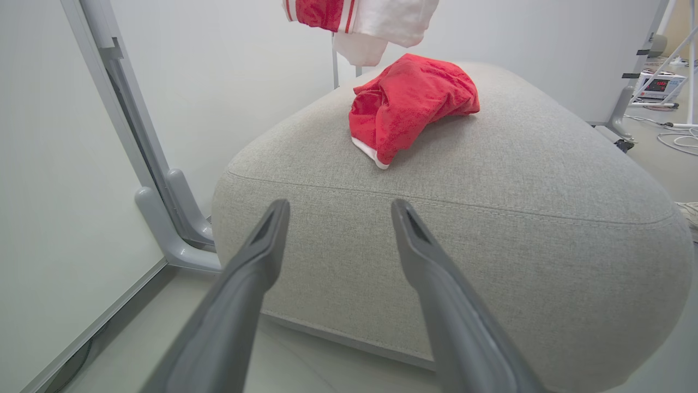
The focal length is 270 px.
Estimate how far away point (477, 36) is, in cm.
112.2
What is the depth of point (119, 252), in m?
0.474
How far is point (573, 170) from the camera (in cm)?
25.5
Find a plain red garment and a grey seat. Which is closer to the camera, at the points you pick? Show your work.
Plain red garment: pixel (422, 90), depth ≈ 26.6 cm
Grey seat: pixel (556, 224), depth ≈ 22.7 cm
Comparison: 22.7 < 26.6
Closer to the camera: grey seat
